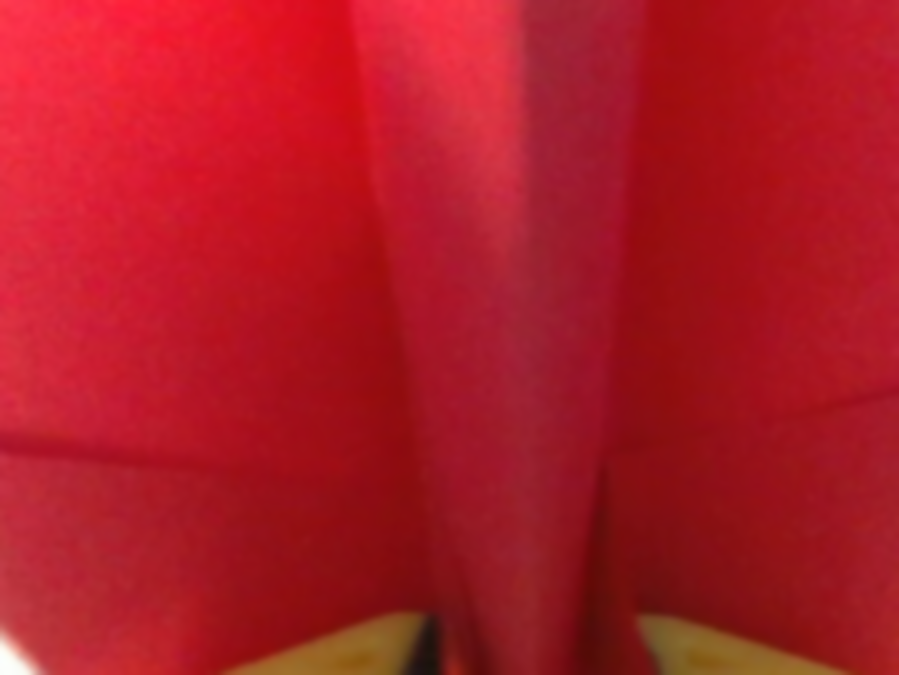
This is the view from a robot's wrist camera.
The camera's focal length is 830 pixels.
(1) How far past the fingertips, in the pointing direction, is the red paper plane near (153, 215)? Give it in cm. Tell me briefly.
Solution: Close to 1.1 cm.
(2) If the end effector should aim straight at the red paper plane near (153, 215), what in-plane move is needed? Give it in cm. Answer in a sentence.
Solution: The offset is 3.8 cm left and 4.8 cm up.
